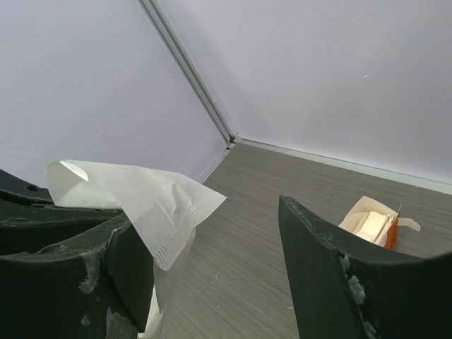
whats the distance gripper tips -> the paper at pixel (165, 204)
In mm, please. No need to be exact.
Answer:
30 mm.
